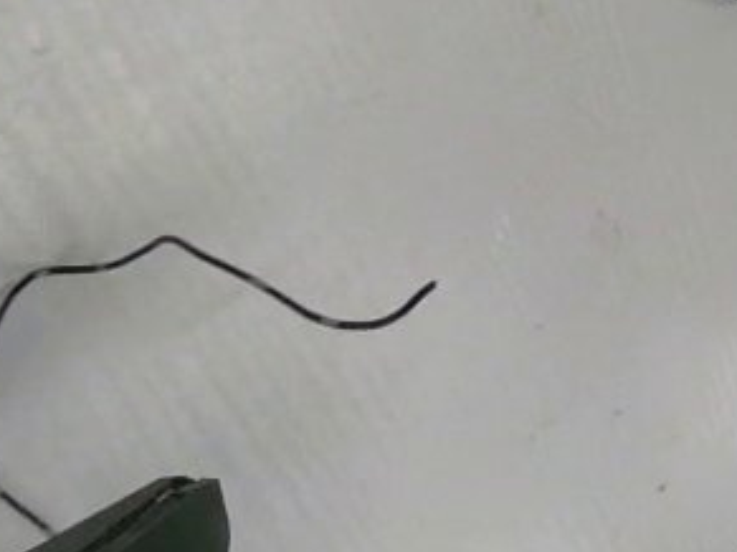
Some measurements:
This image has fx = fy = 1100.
If I'm looking through this camera, how far away is point (409, 527) in cm? A rough figure will do. Format: JSON

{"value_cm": 26}

What distance is there between point (224, 259) and point (421, 92) in cm? A rough figure will do. Format: JSON

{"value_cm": 6}

From the camera's point of view, is point (224, 259) more than 30 cm away? Format: JSON

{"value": false}

